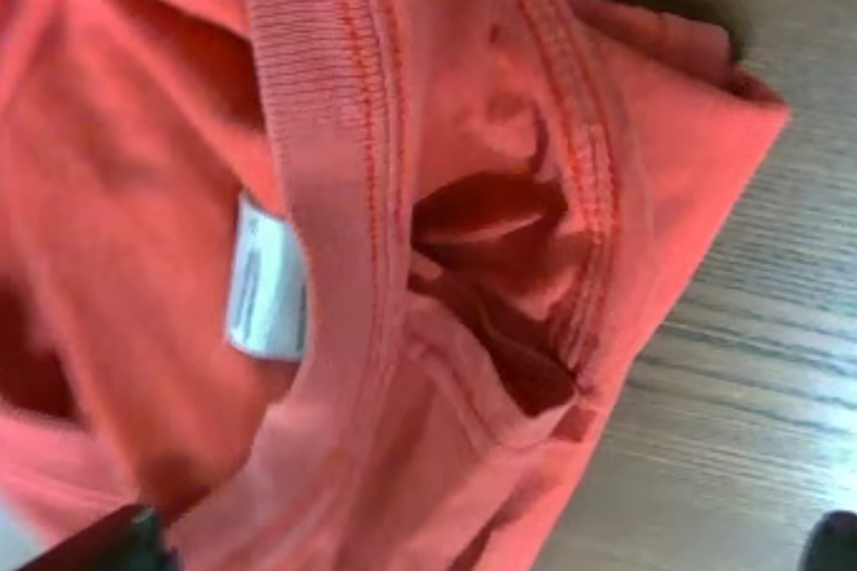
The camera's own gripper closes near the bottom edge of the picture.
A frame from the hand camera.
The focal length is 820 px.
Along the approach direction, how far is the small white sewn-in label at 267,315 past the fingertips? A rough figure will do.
About 7 centimeters.
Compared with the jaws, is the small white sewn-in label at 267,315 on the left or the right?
I'd say left.
